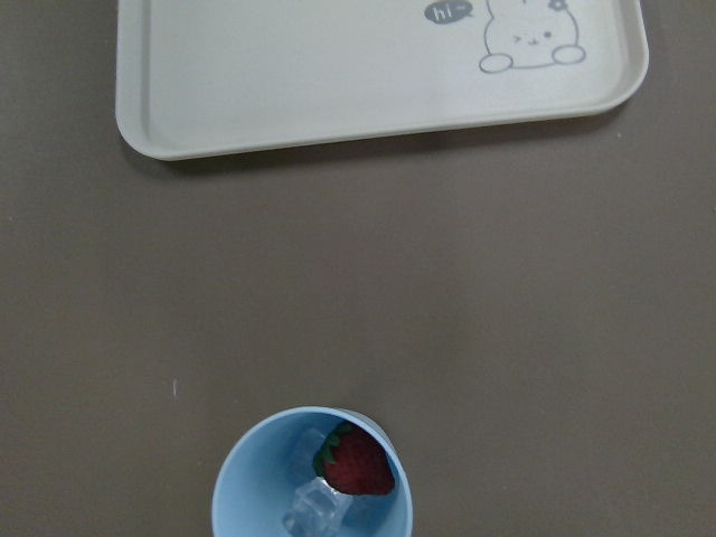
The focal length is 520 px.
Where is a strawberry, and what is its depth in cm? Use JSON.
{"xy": [351, 461], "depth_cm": 23.0}
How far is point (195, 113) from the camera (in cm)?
31.8
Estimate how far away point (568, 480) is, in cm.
26.2
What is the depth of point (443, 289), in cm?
28.5
